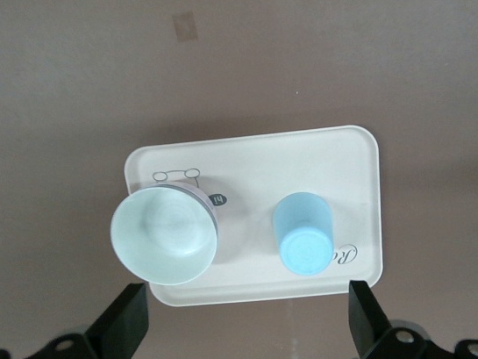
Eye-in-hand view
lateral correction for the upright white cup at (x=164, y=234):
left
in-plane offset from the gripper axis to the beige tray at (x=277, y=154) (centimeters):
1.8 right, then 4.6 up
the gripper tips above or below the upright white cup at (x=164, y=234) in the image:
below
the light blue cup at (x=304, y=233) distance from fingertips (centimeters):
18.5
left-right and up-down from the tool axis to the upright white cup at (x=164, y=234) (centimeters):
12.2 left, then 5.4 down
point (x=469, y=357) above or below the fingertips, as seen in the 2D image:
below
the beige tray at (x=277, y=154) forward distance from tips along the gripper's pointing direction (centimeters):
25.0
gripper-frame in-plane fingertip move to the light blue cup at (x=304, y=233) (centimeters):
4.4 right, then 2.8 down
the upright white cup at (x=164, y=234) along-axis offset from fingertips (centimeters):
25.2
